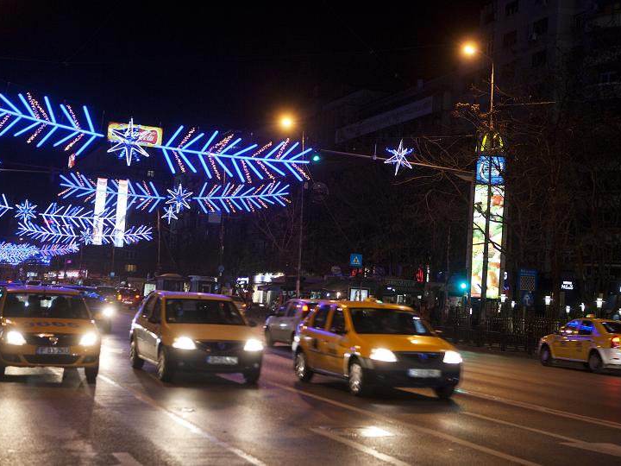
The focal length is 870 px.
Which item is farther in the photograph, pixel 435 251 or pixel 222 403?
pixel 435 251

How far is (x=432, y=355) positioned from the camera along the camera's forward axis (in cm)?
1369

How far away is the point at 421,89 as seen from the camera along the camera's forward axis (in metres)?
76.7

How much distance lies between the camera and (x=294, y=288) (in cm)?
5481

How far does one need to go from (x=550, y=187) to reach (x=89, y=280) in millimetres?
54065

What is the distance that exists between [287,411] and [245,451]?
11.0 feet

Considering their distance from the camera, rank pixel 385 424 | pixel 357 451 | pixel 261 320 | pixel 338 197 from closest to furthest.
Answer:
1. pixel 357 451
2. pixel 385 424
3. pixel 261 320
4. pixel 338 197

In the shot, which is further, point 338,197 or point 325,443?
point 338,197

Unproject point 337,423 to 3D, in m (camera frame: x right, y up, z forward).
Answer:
(0.34, -2.39, 10.85)

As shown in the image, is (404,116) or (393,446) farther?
(404,116)

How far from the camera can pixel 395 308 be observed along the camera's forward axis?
49.9ft

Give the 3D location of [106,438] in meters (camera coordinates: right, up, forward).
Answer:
(-2.14, -2.16, 9.06)

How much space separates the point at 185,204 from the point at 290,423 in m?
37.5

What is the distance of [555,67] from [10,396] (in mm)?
29788

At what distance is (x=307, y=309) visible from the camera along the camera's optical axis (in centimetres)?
2539

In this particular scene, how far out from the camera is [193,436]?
9.41m

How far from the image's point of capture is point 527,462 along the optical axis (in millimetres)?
8499

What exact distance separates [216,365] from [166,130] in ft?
114

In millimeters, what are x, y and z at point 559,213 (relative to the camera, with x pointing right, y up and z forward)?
(10248, 800, 35656)

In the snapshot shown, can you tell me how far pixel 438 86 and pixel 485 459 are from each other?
67.7m

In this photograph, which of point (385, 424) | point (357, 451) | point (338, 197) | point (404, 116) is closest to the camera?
point (357, 451)

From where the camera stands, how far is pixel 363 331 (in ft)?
47.4

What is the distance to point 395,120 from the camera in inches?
2941
